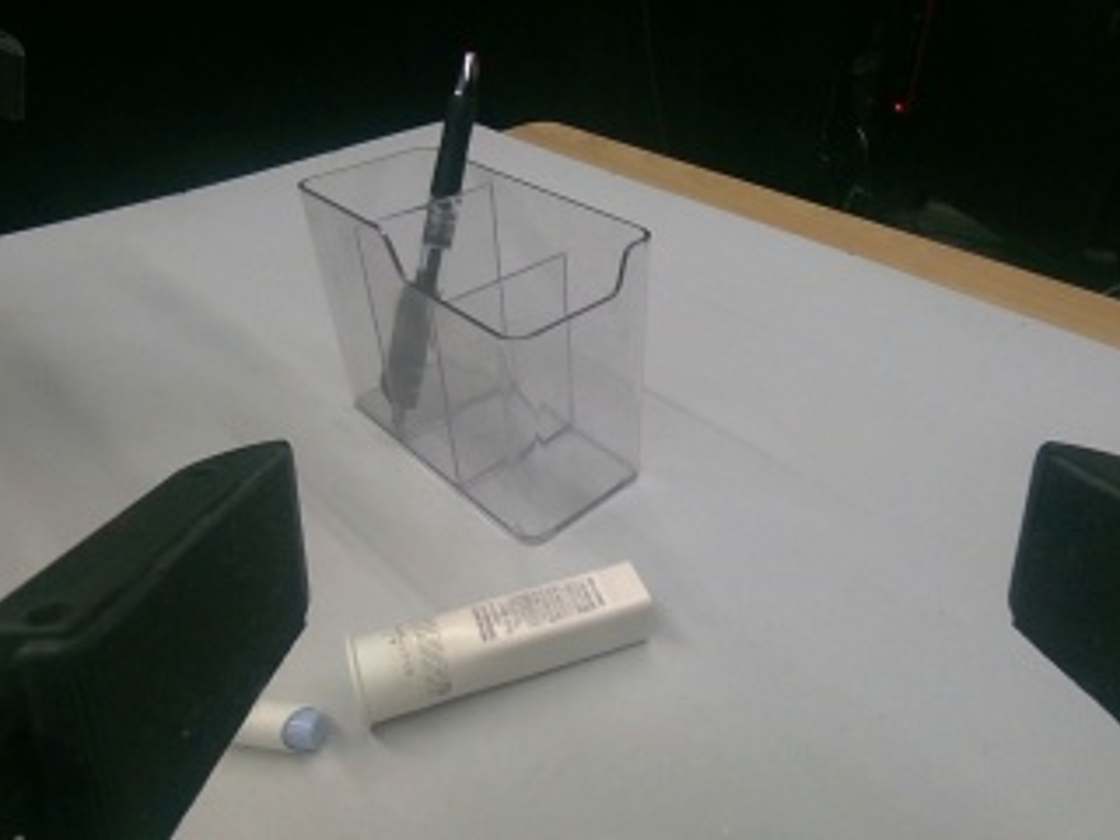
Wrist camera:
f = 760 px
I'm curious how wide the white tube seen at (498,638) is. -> 2.3 centimeters
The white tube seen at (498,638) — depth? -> 21.5 centimeters
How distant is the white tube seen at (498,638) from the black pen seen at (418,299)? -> 11.0 centimeters
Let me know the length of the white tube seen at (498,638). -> 8.6 centimeters
